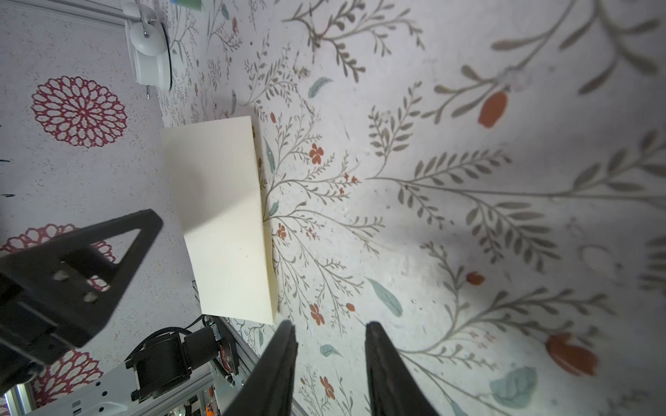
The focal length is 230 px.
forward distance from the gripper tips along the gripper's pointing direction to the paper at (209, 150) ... 7.0in
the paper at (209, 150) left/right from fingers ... 4.9in left
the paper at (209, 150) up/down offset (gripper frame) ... 1.0in up
